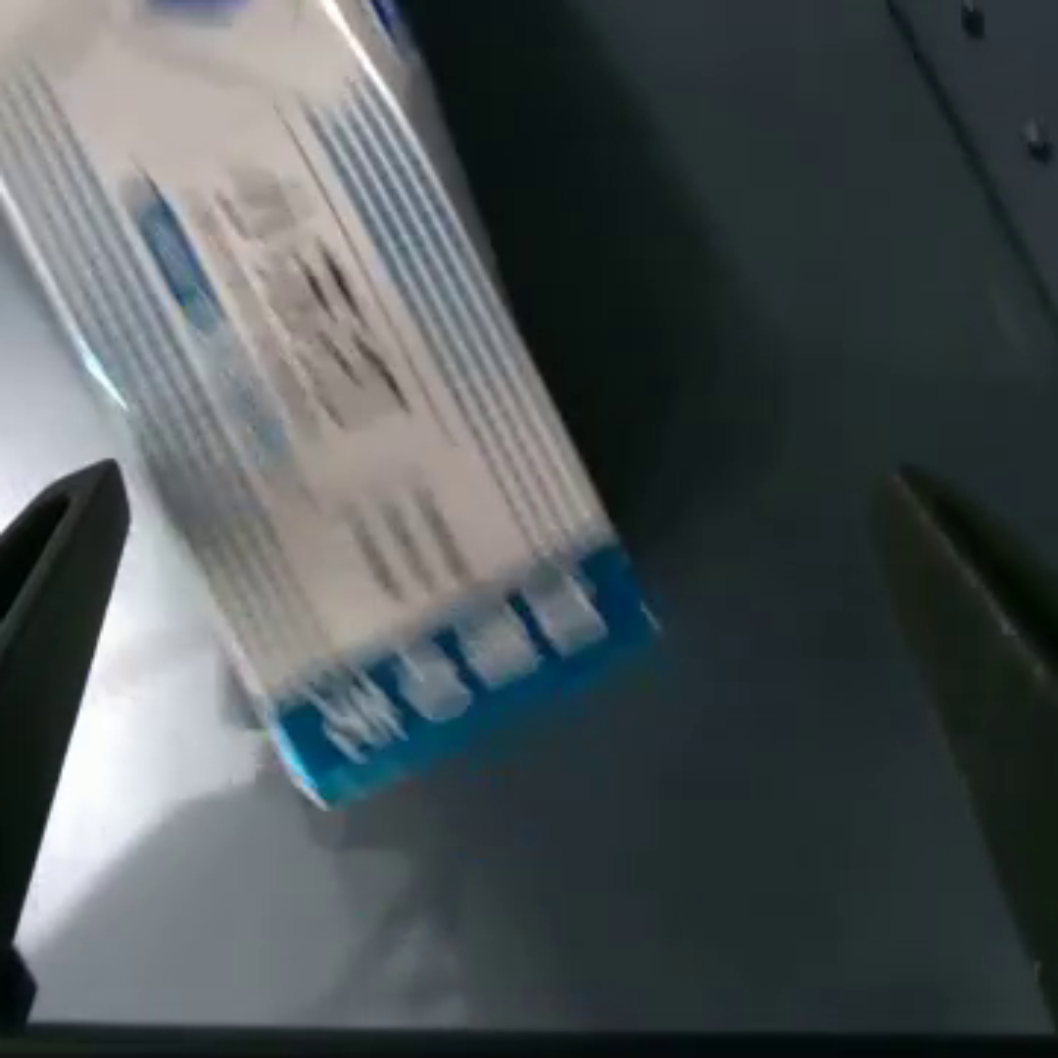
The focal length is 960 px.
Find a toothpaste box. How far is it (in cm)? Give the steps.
Location: (207, 136)
Endpoints: (117, 404), (470, 223)
Size in pixels = √((470 − 117)² + (404 − 223)²) = 397 px
Actual size ≈ 5.5 cm
Distance from the camera = focal length × actual size ÷ size in pixels = 960 × 5.5 ÷ 397 = 13.3 cm
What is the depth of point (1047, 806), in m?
0.084
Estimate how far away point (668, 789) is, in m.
0.178
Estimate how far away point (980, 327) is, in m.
0.181
